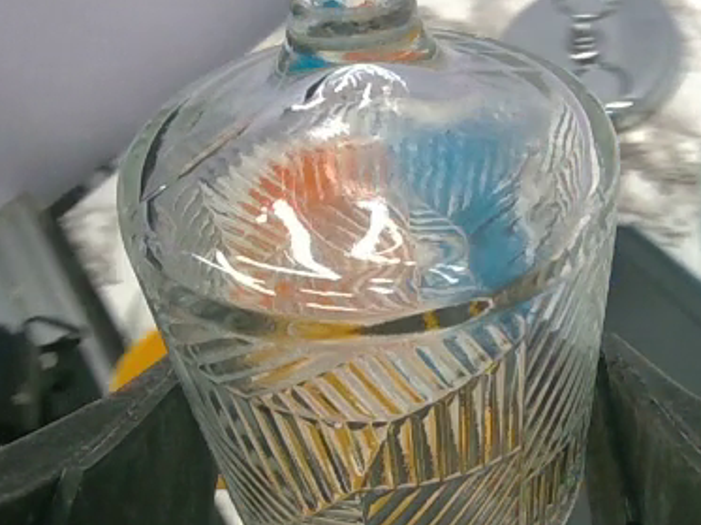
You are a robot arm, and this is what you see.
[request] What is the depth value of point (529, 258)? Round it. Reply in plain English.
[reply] Measured from the camera, point (529, 258) is 8cm away.
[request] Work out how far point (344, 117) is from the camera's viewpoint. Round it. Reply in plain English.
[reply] Looking through the camera, point (344, 117) is about 8cm away.
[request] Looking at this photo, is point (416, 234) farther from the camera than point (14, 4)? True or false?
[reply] false
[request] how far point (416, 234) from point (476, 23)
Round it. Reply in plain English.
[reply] Point (476, 23) lies at a distance from point (416, 234) of about 60cm.
